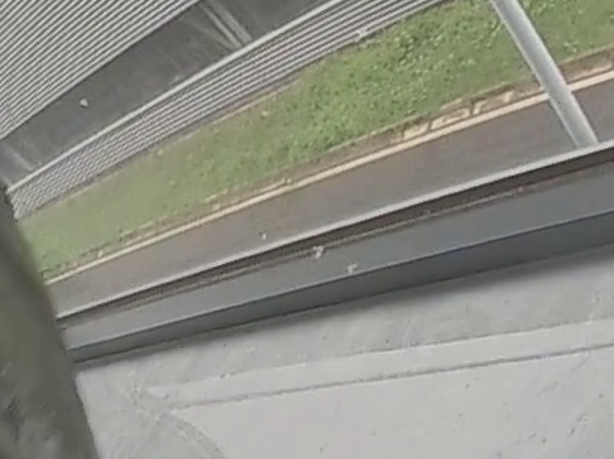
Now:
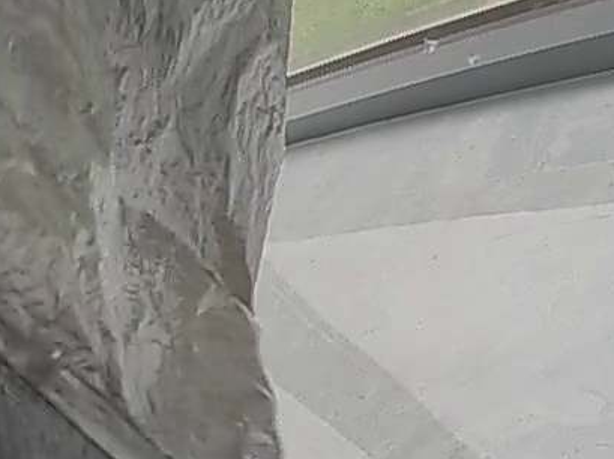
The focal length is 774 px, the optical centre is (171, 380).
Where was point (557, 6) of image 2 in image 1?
[424, 218]
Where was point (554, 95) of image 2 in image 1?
[423, 298]
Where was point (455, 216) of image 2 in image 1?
[338, 412]
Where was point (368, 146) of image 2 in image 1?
[267, 340]
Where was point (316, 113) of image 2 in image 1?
[223, 308]
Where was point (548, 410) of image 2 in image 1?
out of view
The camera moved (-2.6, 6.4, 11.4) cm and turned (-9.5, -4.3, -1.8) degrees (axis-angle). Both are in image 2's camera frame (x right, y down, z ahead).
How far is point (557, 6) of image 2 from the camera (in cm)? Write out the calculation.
In image 1: (424, 218)
Lens distortion: too large to triangulate
Depth by eye ≈ 71.9 cm
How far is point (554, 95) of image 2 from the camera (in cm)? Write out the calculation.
In image 1: (423, 298)
Lens distortion: too large to triangulate
Depth by eye ≈ 73.0 cm
